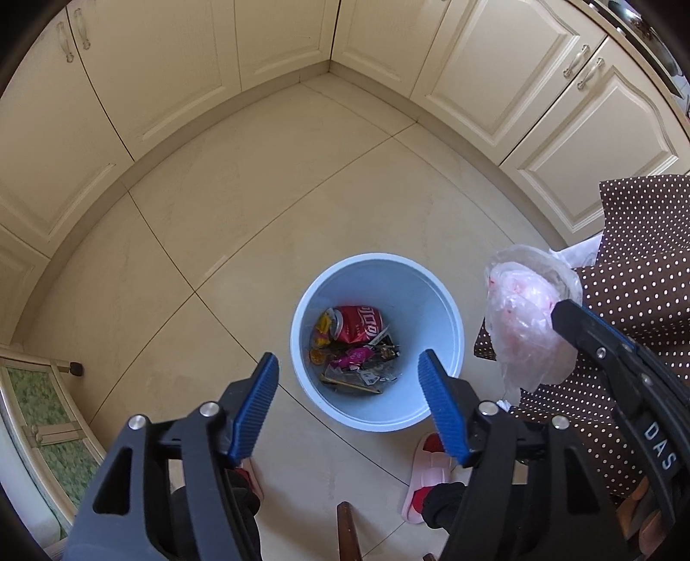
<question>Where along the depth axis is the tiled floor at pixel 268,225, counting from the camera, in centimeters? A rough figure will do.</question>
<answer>Its depth is about 64 centimeters.</answer>
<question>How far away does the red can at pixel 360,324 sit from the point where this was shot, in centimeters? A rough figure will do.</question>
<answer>About 55 centimeters.</answer>
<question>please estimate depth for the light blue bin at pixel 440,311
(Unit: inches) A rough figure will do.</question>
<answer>15 inches or so.</answer>
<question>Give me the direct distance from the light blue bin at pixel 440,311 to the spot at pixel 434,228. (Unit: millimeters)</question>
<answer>Just about 403 millimeters.</answer>
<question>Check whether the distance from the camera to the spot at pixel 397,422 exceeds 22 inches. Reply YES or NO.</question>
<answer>NO</answer>
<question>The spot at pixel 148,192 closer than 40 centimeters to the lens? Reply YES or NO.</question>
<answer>NO</answer>
